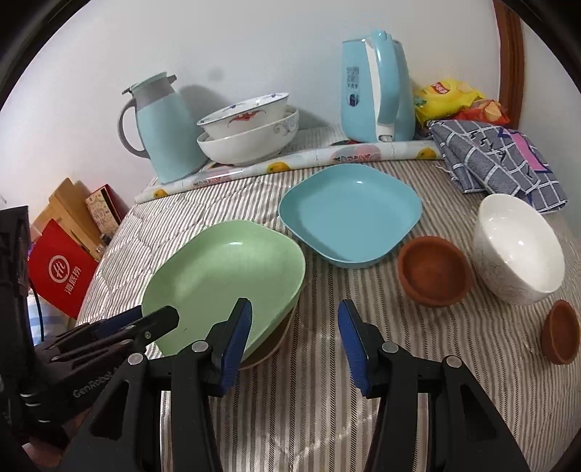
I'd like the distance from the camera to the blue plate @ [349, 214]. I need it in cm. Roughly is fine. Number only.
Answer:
25
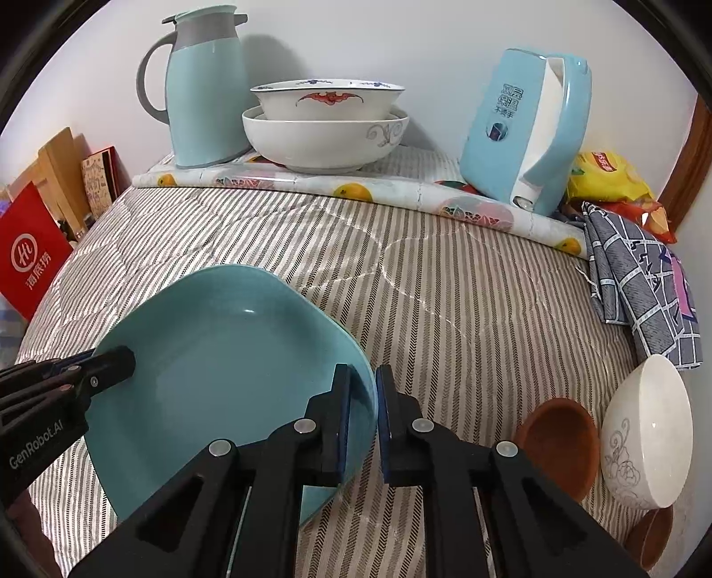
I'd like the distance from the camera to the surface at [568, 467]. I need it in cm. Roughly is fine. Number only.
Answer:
11
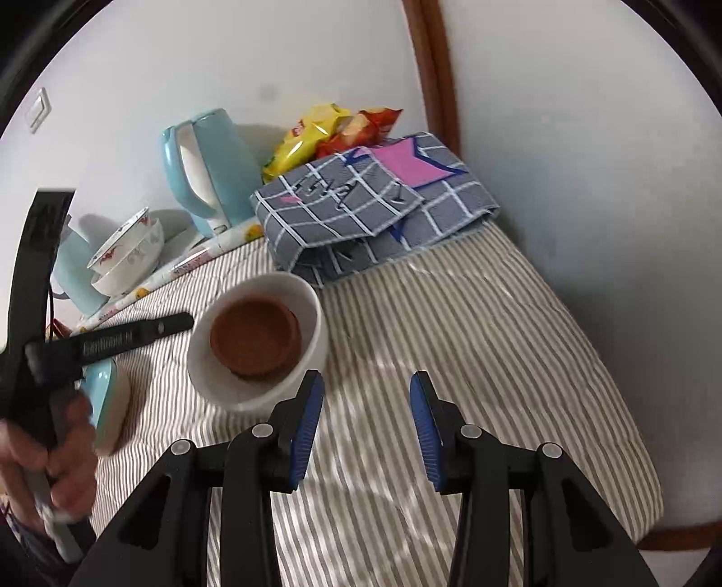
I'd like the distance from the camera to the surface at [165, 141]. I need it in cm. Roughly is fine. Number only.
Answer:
24
